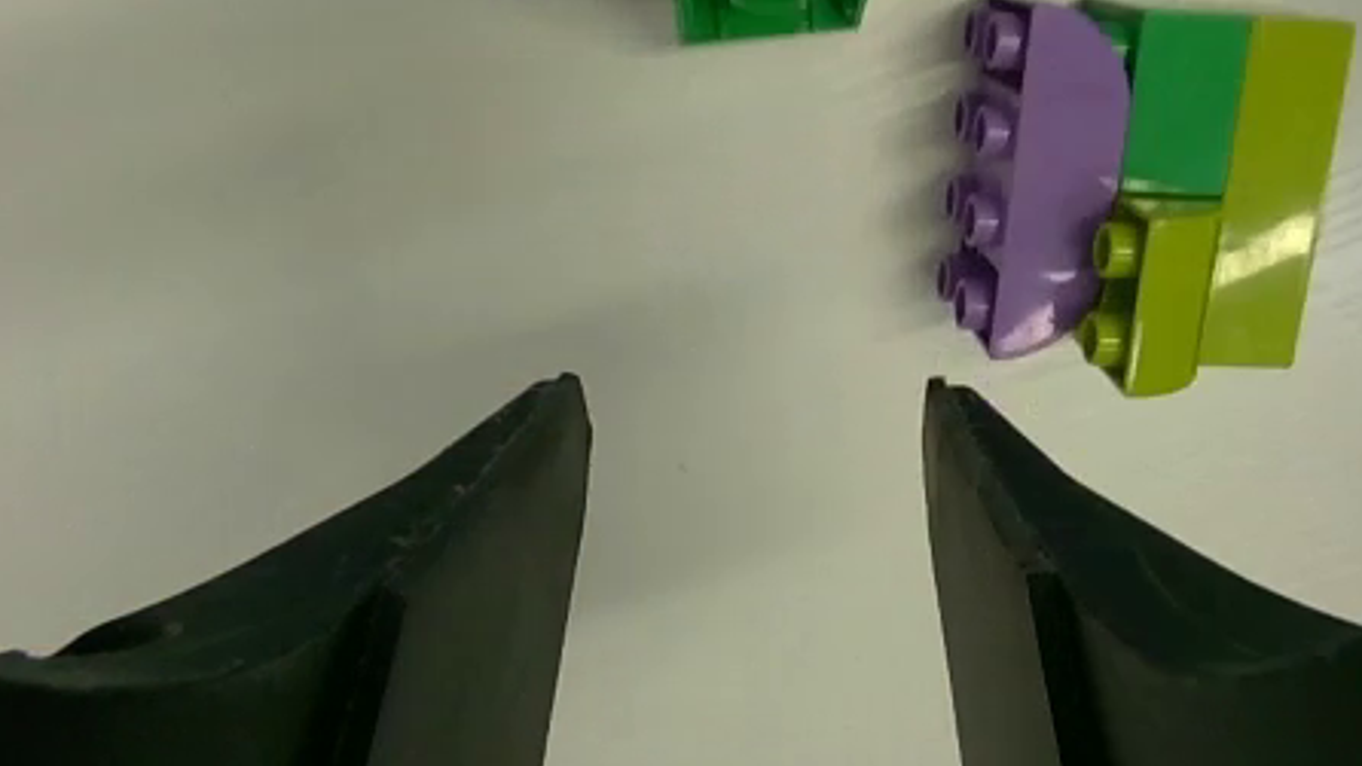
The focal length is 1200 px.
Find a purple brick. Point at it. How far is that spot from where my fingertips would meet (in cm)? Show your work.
Where the fingertips would meet: pixel (751, 403), depth ≈ 14.9 cm
Purple brick: pixel (1042, 117), depth ≈ 20.3 cm
Ahead = object depth − fingertip depth = 20.3 − 14.9 = 5.4 cm
Right of the fingertips ≈ 4.7 cm
Down from the fingertips ≈ -4.2 cm
Total distance = √(ahead² + right² + down²) = √(5.4² + 4.7² + (-4.2)²) = 8.3 cm
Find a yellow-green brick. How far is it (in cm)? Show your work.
Position in the image: (1299, 56)
Edge pixels: (1246, 366), (1305, 20)
Size in pixels = √((1305 − 1246)² + (366 − 20)²) = 351 px
True size ≈ 6.2 cm
Distance from the camera = focal length × true size ÷ size in pixels = 1200 × 6.2 ÷ 351 = 21.2 cm
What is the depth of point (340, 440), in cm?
23.8
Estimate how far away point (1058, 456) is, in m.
0.254
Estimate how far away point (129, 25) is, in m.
0.213
